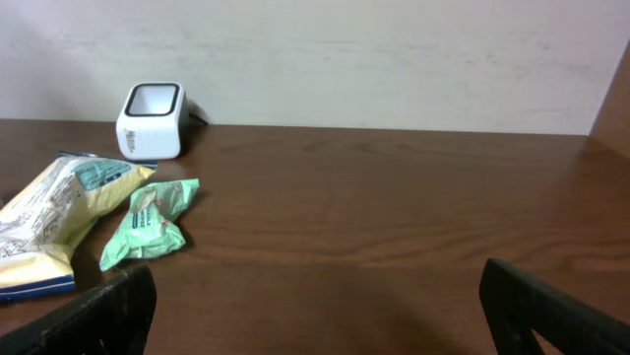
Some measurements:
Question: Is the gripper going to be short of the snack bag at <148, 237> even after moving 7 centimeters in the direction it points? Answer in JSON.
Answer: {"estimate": true}

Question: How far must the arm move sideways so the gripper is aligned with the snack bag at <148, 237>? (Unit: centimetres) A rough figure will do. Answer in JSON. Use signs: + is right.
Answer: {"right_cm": -16}

